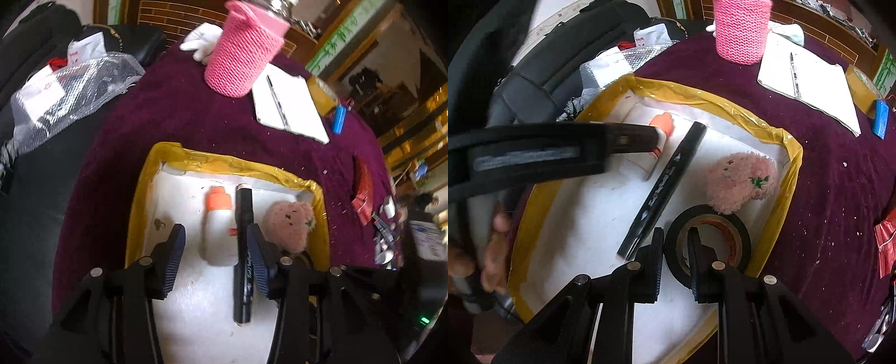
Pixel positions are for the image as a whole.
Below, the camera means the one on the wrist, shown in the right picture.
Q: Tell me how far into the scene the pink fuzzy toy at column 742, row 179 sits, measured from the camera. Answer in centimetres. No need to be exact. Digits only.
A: 10
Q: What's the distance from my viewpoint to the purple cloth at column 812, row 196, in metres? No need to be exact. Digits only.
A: 0.12
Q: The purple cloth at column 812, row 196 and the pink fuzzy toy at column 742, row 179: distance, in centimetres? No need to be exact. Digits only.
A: 9
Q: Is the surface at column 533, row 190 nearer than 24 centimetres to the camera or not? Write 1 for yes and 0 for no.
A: 1
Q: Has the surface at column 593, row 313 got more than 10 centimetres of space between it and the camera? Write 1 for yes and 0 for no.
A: 0
